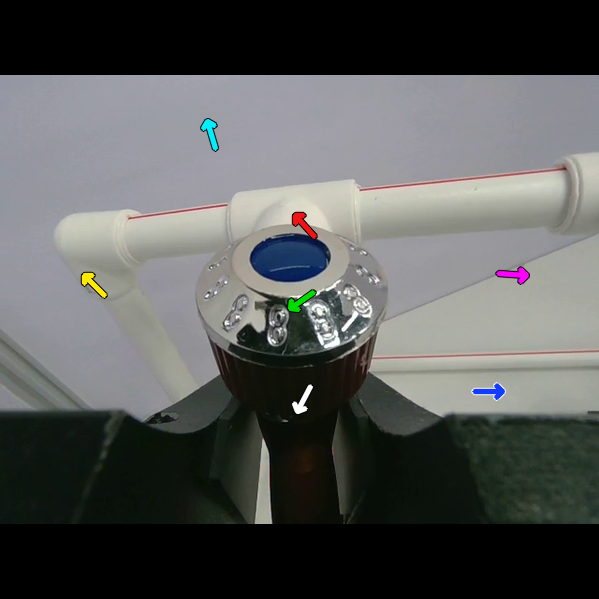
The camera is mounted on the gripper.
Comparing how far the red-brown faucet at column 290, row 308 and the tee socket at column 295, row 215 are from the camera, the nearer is the red-brown faucet.
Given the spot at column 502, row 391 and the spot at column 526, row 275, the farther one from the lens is the spot at column 526, row 275.
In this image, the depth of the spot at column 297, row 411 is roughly 86 millimetres.
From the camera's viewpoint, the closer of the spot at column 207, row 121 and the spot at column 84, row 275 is the spot at column 84, row 275.
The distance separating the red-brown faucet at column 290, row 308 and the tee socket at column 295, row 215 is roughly 91 millimetres.
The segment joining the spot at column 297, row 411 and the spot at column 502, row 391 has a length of 499 millimetres.
